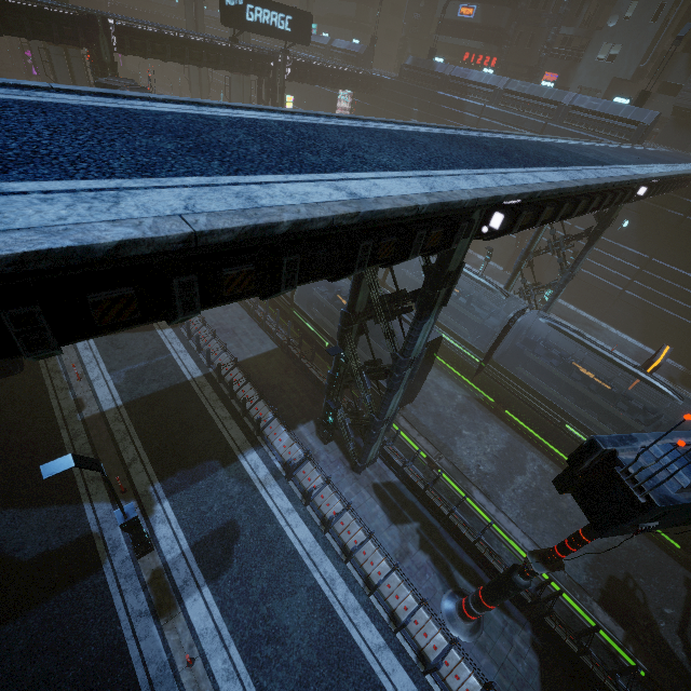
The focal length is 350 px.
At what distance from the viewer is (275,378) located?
58.2 ft

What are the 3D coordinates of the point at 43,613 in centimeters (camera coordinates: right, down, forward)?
(-839, 746, 960)

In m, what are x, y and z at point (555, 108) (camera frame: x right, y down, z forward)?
(16.81, -18.97, 27.66)

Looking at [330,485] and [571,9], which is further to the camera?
[571,9]

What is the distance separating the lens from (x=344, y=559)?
12.0 m

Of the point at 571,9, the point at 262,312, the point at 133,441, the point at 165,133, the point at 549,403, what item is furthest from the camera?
the point at 571,9

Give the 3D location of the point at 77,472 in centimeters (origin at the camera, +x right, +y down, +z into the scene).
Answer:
(-974, 461, 1255)

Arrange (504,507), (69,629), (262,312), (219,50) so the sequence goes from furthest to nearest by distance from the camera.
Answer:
(219,50) → (262,312) → (504,507) → (69,629)

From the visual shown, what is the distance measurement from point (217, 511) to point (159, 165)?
40.3 ft

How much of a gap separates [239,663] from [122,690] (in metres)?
2.84

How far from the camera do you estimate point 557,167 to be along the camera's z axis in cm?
822

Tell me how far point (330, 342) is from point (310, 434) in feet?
16.2

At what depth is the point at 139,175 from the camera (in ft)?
9.91

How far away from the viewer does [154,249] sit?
2.30m

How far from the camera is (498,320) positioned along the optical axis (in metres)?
19.8

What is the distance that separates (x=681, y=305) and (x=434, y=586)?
91.3ft

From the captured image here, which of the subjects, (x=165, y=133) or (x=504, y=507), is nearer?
(x=165, y=133)

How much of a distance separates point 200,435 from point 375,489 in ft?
25.1

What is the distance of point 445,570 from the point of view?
12.4m

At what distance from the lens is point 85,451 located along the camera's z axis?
13.2m

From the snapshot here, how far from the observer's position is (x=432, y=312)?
9477 millimetres

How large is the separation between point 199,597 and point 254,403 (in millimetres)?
7164
